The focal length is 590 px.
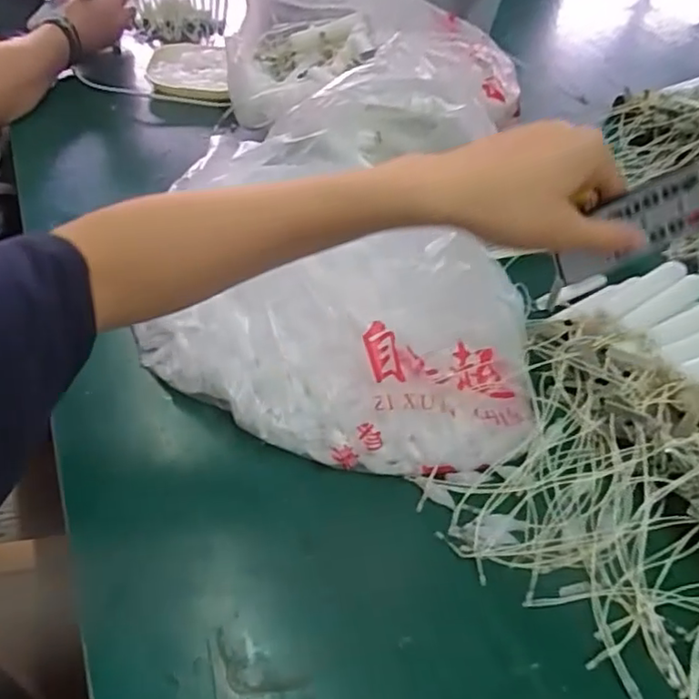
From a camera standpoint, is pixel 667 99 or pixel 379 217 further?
pixel 667 99

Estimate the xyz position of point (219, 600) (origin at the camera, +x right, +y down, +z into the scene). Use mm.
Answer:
(-80, 151, 338)

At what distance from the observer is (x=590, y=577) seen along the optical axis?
1.277 ft

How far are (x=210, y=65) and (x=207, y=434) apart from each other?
635 millimetres

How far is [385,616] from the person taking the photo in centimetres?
35.1

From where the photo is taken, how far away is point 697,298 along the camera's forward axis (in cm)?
51.7

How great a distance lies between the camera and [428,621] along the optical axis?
35.5cm

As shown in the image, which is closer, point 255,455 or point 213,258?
point 213,258

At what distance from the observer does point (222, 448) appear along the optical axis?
41.9 centimetres

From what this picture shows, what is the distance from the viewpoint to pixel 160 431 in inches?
16.37

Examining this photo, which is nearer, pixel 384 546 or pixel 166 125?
pixel 384 546

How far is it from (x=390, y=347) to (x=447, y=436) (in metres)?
0.073

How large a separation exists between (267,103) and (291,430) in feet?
1.315

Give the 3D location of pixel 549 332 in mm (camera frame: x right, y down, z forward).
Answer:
(156, -11, 523)

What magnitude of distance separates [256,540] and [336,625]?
72 mm

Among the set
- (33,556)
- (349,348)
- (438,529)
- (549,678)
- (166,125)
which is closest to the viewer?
(33,556)

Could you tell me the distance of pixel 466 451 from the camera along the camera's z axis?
42.7cm

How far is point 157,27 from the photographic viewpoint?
0.951 metres

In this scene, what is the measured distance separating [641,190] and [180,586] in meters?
0.343

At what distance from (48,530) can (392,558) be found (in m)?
0.214

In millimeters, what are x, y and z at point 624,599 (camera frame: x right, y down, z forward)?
(160, 152, 384)

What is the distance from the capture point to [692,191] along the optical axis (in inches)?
14.21

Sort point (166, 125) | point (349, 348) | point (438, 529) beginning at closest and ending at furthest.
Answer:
point (438, 529), point (349, 348), point (166, 125)
